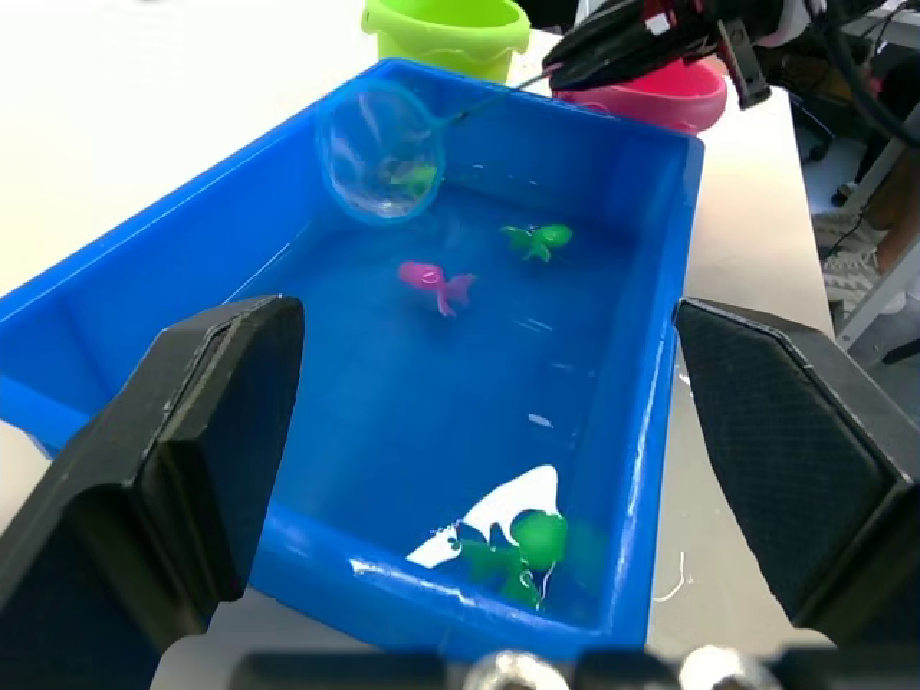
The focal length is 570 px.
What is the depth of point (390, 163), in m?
0.309
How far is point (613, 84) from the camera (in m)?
0.333
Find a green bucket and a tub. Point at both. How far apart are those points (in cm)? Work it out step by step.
Green bucket: pixel (443, 29), depth ≈ 33.3 cm
Tub: pixel (654, 361), depth ≈ 17.3 cm
Difference across the image ≈ 20.5 cm
Depth difference = 33.3 - 17.3 = 16.0 cm
Straight-line distance = √(difference across the image² + depth difference²) = √(20.5² + 16.0²) = 26.0 cm
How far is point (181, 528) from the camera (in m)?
0.061
